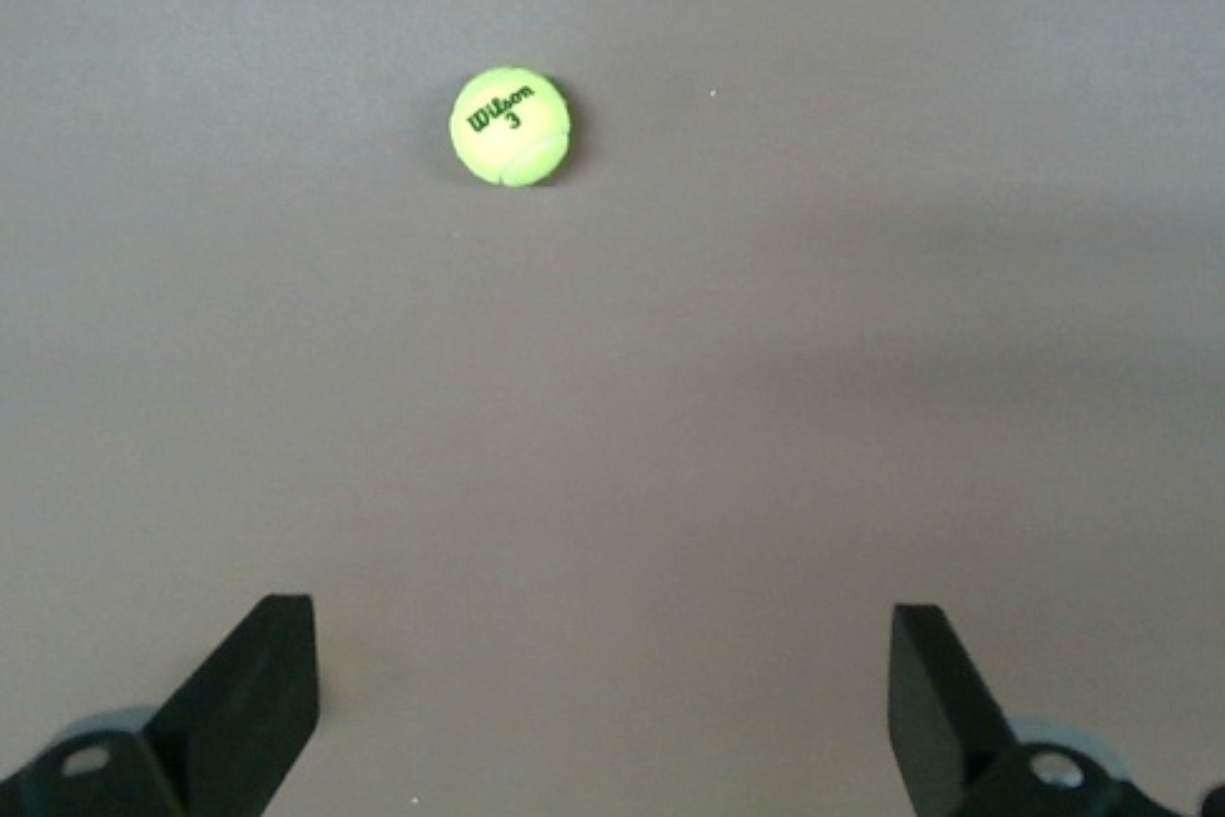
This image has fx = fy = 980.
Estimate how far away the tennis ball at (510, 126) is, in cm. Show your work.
Physical size: about 6.6 cm
Edges: (510, 69), (510, 185)
Apparent size = 185 - 69 = 116 px
Distance from the camera = focal length * physical size / apparent size = 980 * 6.6 / 116 = 55.8 cm
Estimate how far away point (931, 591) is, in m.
0.66
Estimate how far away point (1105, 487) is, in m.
0.65
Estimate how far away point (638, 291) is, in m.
0.63
